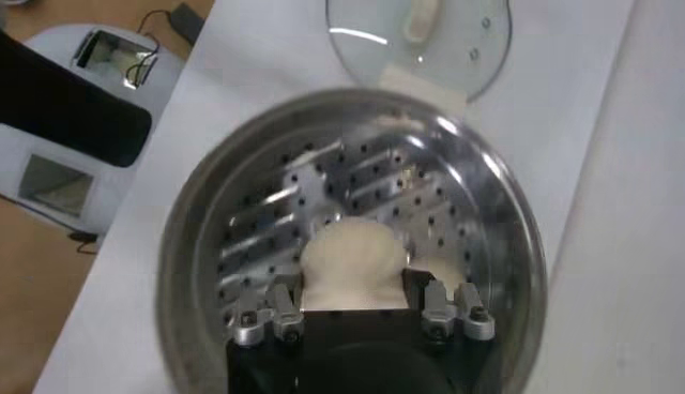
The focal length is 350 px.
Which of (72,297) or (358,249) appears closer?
(358,249)

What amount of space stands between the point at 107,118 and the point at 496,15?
2.890 ft

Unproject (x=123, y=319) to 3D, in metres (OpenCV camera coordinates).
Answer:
(-0.280, 0.147, 0.442)

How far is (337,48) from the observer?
0.502 metres

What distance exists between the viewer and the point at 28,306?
1.096 m

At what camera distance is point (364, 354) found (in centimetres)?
13.3

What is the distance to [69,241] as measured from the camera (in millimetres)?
1114

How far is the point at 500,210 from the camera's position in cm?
30.1

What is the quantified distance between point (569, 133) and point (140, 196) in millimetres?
623

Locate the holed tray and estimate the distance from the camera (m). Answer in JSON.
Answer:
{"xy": [321, 203], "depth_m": 0.337}

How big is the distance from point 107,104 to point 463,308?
0.989m

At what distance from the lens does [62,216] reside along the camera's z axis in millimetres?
940

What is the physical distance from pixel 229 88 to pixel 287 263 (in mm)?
282

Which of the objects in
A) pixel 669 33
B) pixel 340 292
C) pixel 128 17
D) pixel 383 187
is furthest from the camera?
pixel 128 17

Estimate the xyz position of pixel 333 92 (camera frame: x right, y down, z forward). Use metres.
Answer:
(-0.009, -0.088, 0.280)

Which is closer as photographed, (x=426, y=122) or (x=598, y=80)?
(x=426, y=122)

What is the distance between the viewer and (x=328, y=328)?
154 mm

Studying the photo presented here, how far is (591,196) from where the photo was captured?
1.699 feet
